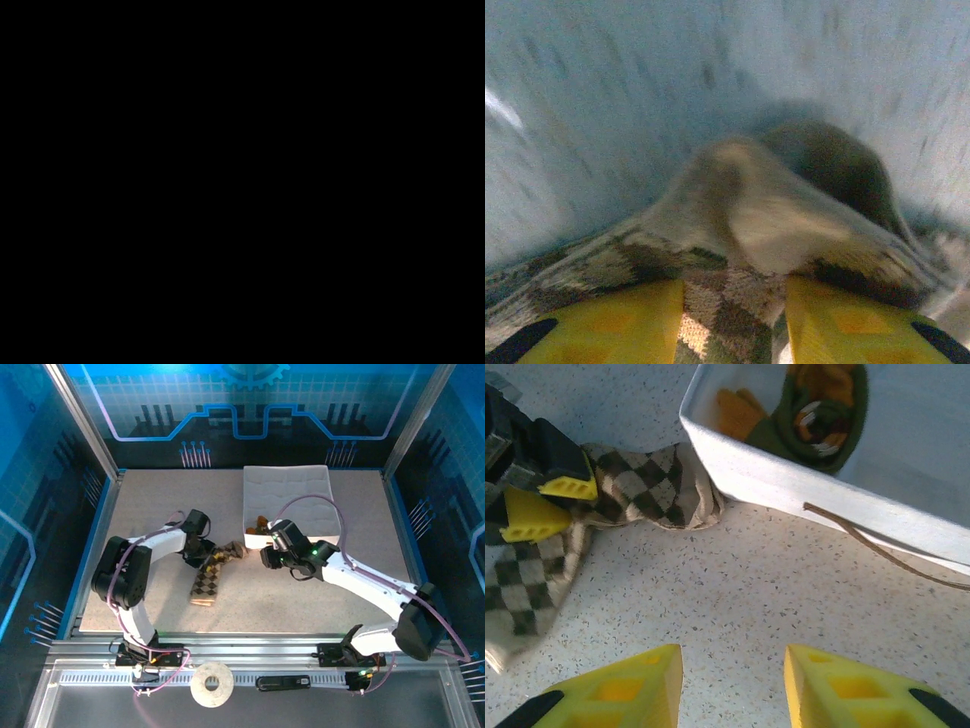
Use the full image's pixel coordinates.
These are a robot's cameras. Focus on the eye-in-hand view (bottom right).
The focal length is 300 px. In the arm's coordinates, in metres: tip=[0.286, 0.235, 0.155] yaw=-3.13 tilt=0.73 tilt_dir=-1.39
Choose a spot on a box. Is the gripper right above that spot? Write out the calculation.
Box: at (788, 489)
Spot straight below the gripper: (759, 639)
Offset right in the picture: about 0.024 m
Offset up in the picture: about 0.087 m
Picture right, in the arm's axes = (cos(yaw), sin(yaw)) = (cos(-3.13), sin(-3.13)) = (-1.000, -0.012)
Picture up, in the arm's axes = (-sin(yaw), cos(yaw)) = (0.012, -1.000)
Move = offset right * picture right + offset up * picture up = 0.024 * (-1.000, -0.012) + 0.087 * (0.012, -1.000) = (-0.023, -0.087) m
New position = tip + move = (0.286, 0.235) + (-0.023, -0.087) = (0.263, 0.148) m
Length of the move = sqrt((-0.023)^2 + (-0.087)^2) = 0.090 m
Lined up (within 0.02 m)? 0.090 >= 0.02, so no
